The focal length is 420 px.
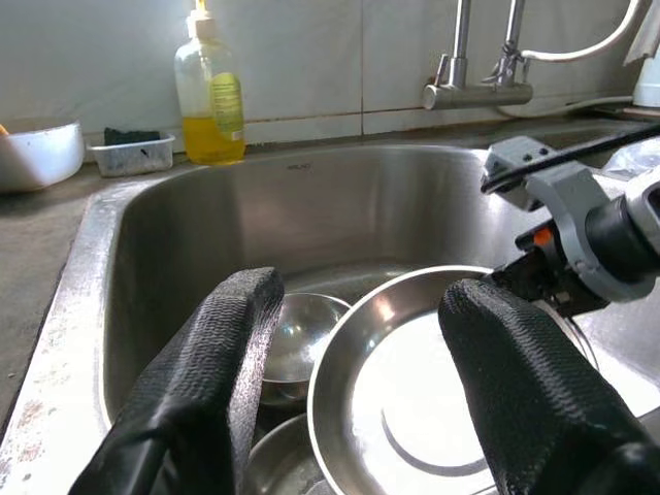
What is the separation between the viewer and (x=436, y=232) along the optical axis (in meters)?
0.57

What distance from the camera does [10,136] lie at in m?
0.36

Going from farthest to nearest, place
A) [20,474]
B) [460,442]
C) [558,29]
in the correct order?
[558,29] → [460,442] → [20,474]

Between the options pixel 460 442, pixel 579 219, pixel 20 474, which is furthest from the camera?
pixel 460 442

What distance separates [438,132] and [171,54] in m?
0.38

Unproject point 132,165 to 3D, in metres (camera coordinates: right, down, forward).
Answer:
(-0.212, -0.084, 0.437)

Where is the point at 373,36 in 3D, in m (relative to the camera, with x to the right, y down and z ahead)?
(0.052, -0.285, 0.571)

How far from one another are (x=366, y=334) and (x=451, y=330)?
26.6 centimetres

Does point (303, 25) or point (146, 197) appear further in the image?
point (303, 25)

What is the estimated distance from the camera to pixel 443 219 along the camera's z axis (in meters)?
0.56

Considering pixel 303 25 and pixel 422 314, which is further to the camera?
pixel 303 25

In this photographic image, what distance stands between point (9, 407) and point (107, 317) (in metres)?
0.06

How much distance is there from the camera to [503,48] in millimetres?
548

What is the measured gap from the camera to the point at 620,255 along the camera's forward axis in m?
0.22

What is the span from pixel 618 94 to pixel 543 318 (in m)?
0.94

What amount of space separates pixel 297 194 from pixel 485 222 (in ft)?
0.79

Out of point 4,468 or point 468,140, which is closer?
point 4,468

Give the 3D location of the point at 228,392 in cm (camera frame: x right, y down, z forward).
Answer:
(-1.6, 2.2, 6.1)

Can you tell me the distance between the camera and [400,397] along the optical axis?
32.4 cm

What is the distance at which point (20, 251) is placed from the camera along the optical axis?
278 mm

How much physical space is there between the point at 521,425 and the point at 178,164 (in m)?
0.48

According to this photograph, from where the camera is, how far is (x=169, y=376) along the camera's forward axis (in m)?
0.06

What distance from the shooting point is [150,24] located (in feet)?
1.52
